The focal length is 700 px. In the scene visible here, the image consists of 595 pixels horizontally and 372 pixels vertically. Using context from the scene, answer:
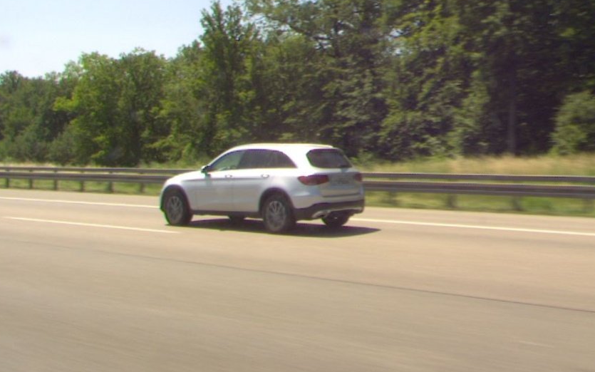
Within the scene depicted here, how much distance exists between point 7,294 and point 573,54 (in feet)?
112

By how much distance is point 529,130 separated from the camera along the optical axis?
39.3 meters

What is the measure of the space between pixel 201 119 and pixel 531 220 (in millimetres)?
63682

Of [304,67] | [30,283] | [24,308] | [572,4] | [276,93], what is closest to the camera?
[24,308]

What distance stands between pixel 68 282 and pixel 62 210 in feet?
39.7

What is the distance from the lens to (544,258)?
32.2 feet

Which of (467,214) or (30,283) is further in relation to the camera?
(467,214)

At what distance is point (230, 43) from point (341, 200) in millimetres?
64516

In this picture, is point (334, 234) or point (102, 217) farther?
point (102, 217)

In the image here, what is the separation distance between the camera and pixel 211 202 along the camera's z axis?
14634 millimetres

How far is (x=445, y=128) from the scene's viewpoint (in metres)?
49.2

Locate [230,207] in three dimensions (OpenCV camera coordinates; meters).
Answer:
(-1.25, 0.38, 14.24)

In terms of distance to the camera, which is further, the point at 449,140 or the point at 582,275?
the point at 449,140

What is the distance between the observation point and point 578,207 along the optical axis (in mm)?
19243

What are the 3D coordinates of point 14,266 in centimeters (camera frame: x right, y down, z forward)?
(-370, 101, 1040)

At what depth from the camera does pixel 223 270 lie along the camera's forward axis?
31.6 ft

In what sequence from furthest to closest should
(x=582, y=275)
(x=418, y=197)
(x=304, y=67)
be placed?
(x=304, y=67)
(x=418, y=197)
(x=582, y=275)

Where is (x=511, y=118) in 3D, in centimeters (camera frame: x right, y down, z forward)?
(1231, -370, 3896)

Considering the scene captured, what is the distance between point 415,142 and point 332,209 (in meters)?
38.4

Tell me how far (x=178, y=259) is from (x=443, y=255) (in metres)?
3.85

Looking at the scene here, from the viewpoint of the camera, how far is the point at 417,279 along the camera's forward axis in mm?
8397

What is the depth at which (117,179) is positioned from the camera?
96.4 ft

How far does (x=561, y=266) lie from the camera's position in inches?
357
